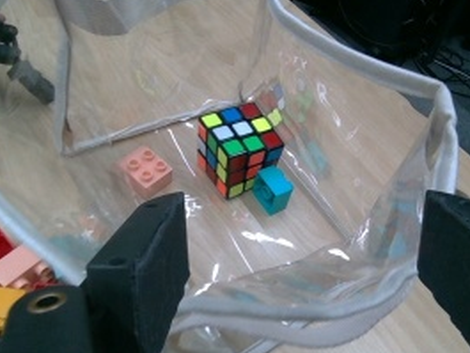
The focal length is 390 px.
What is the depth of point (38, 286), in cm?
26.2
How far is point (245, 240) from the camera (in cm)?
33.9
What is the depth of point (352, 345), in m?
0.30
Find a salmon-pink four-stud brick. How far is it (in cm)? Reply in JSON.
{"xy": [144, 167], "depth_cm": 33.9}
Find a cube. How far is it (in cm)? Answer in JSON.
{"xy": [242, 146], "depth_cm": 32.5}
